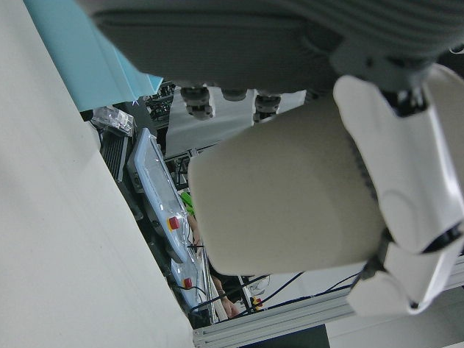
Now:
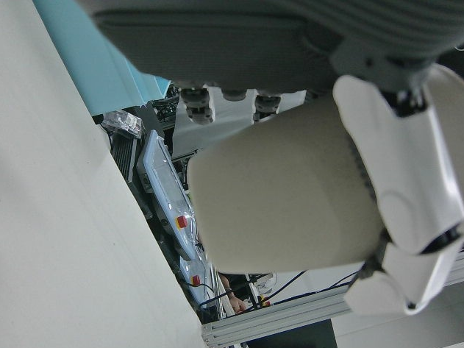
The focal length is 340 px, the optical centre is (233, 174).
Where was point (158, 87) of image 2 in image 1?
[150, 83]
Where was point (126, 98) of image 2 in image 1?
[116, 93]
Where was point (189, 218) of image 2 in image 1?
[181, 219]
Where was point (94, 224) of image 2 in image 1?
[79, 225]
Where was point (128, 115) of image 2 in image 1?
[119, 113]
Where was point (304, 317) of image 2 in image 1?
[299, 322]
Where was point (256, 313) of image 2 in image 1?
[250, 318]
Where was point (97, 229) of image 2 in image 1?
[82, 231]
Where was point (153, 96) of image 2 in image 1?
[145, 91]
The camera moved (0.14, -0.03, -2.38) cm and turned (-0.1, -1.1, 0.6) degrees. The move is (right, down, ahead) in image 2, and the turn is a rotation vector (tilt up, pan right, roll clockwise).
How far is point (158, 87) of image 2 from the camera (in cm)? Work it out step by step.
Same point in image 1: (150, 83)
Lens distortion: small
Corrected for the turn = (150, 83) rotated by (0.1, 1.1, -0.6) degrees = (156, 84)
Parallax in y = 84 - 87 = -3 px, too small to triangulate
Depth by eye ≈ 54.4 cm
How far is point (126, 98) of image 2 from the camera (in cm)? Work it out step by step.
Same point in image 1: (116, 93)
Lens distortion: small
Corrected for the turn = (116, 93) rotated by (0.1, 1.1, -0.6) degrees = (122, 94)
Parallax in x = 122 - 126 = -4 px, too small to triangulate
Depth by eye ≈ 54.2 cm
